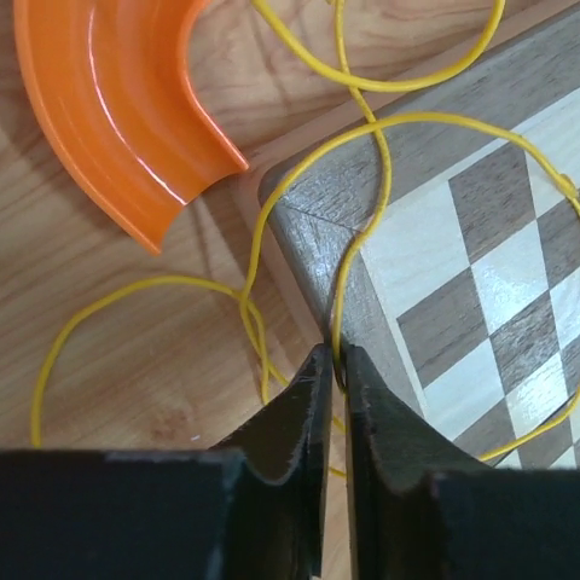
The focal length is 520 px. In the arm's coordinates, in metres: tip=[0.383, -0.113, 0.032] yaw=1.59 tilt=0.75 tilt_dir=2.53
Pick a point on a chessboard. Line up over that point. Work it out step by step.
Chessboard: pixel (474, 274)
Where the gripper would land: (302, 328)
Offset right in the picture: about 0.049 m
Offset up in the picture: about 0.018 m
Picture right, in the arm's axes = (cos(yaw), sin(yaw)) = (cos(1.59), sin(1.59)) = (-0.019, 1.000)
Picture up, in the arm's axes = (-sin(yaw), cos(yaw)) = (-1.000, -0.019)
Move = offset right * picture right + offset up * picture up = 0.049 * (-0.019, 1.000) + 0.018 * (-1.000, -0.019) = (-0.019, 0.049) m
New position = tip + move = (0.383, -0.113) + (-0.019, 0.049) = (0.364, -0.064) m
Length of the move = sqrt((-0.019)^2 + 0.049^2) = 0.053 m
Lined up before the move (within 0.02 m)? 0.053 >= 0.02, so no
